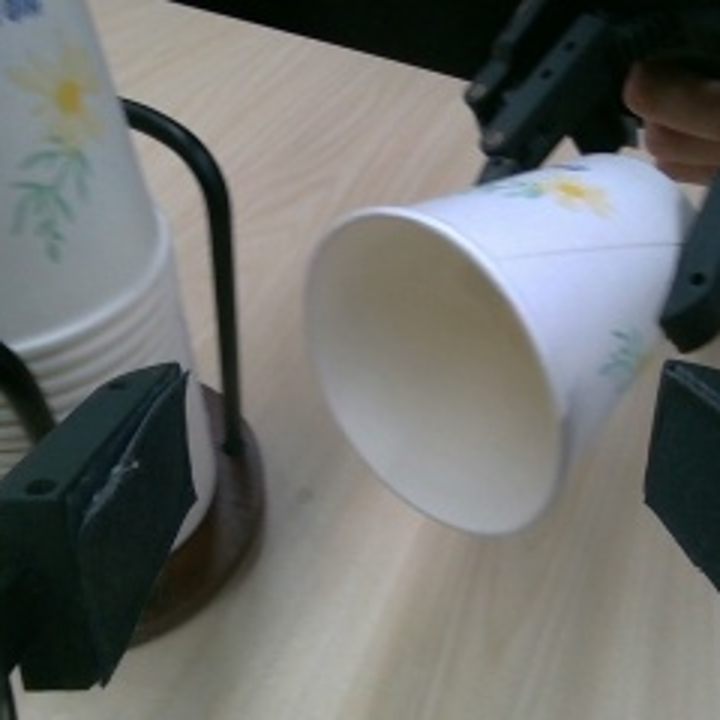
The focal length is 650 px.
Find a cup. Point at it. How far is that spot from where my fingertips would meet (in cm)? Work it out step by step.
Where the fingertips would meet: at (412, 403), depth ≈ 11.4 cm
Cup: at (469, 409), depth ≈ 15.8 cm
Forward = object depth - fingertip depth = 15.8 - 11.4 = 4.4 cm
Right of the fingertips ≈ 1.7 cm
Down from the fingertips ≈ 0.4 cm
Total distance = √(forward² + right² + down²) = √(4.4² + 1.7² + 0.4²) = 4.7 cm
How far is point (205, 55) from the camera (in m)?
0.509
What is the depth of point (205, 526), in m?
0.214
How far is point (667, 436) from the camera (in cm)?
9.2
